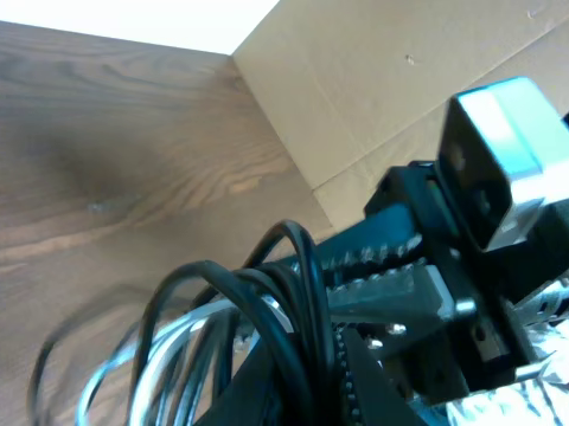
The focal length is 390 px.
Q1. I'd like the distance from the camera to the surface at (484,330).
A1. 5.5 inches

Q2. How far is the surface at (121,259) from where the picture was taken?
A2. 21.0 inches

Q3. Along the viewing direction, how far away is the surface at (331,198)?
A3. 37.5 inches

